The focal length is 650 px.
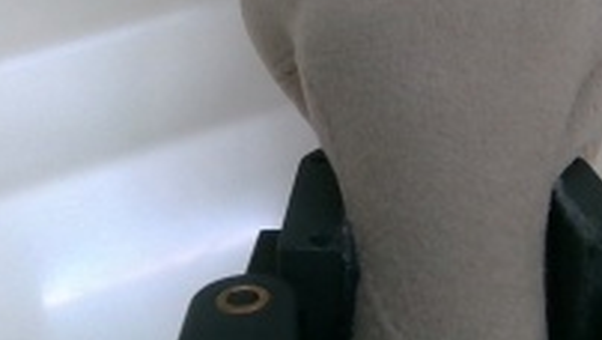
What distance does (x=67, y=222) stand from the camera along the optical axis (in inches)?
9.24

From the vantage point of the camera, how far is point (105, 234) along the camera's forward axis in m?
0.233

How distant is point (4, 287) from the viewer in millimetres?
227

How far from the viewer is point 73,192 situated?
0.782 feet

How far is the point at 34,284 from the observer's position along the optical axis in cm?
22.7
